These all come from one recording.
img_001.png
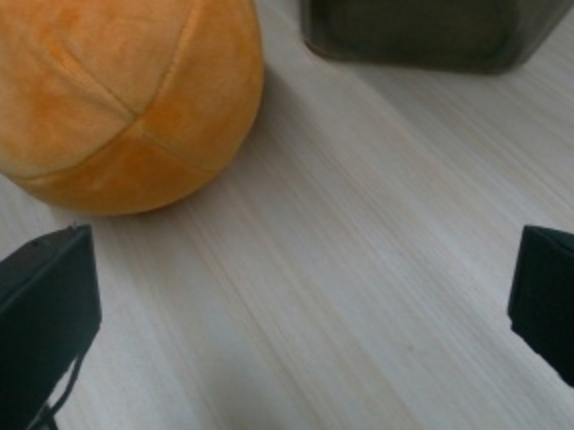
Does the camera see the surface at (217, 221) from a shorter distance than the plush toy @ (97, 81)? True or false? false
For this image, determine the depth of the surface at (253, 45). approx. 14.1 cm
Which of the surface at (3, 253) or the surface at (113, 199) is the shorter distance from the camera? the surface at (113, 199)
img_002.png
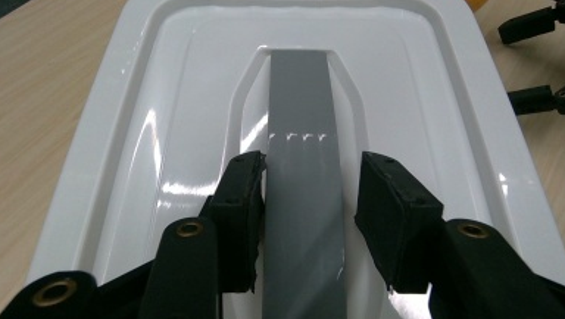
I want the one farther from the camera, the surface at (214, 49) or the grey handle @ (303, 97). the surface at (214, 49)
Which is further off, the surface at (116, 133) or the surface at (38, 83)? the surface at (38, 83)
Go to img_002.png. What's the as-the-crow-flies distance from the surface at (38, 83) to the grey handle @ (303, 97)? approx. 29.0 cm
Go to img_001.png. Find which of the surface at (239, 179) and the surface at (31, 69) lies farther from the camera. the surface at (239, 179)
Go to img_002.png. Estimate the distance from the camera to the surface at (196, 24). approx. 21.0 cm
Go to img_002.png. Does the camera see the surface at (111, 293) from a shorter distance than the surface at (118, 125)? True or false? true
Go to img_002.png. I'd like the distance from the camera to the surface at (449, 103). approx. 18.4 cm
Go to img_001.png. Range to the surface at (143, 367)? approx. 16.2 cm
